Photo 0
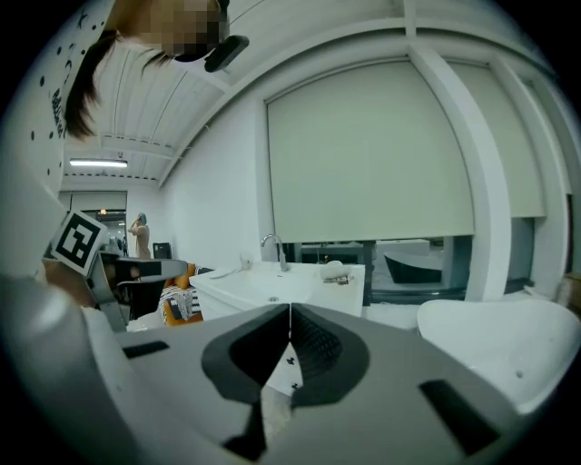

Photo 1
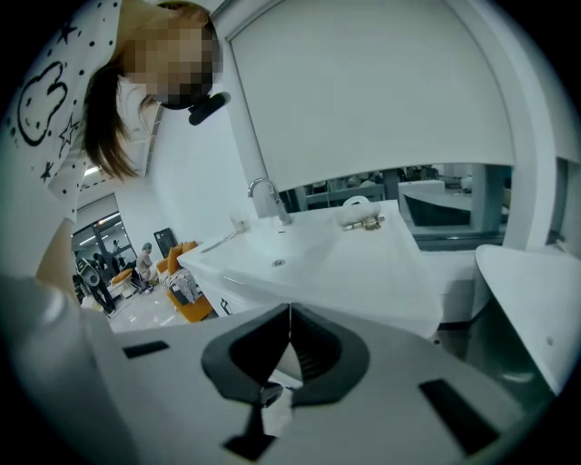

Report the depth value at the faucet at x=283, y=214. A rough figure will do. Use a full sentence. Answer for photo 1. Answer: The depth of the faucet at x=283, y=214 is 0.63m.
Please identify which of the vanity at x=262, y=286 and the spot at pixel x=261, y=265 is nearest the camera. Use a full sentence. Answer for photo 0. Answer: Of the vanity at x=262, y=286 and the spot at pixel x=261, y=265, nearest the camera position is the vanity at x=262, y=286.
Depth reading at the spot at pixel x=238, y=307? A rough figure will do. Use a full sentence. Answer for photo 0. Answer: From where the picture was taken, the spot at pixel x=238, y=307 is about 0.52m away.
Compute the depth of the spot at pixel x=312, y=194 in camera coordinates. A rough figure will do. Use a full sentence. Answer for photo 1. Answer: From where the picture was taken, the spot at pixel x=312, y=194 is about 1.43m away.
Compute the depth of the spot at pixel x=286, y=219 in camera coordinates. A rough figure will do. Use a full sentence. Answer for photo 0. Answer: The spot at pixel x=286, y=219 is at a depth of 1.16m.
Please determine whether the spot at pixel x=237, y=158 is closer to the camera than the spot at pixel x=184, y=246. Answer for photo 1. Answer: Yes
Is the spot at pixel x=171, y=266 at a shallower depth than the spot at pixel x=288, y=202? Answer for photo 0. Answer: Yes
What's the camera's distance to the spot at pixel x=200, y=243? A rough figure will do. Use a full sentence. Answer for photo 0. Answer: From where the picture was taken, the spot at pixel x=200, y=243 is about 1.65m away.
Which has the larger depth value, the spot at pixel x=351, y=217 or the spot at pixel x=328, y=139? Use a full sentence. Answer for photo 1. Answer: Looking at the spot at pixel x=351, y=217 and the spot at pixel x=328, y=139, the one further back is the spot at pixel x=328, y=139.
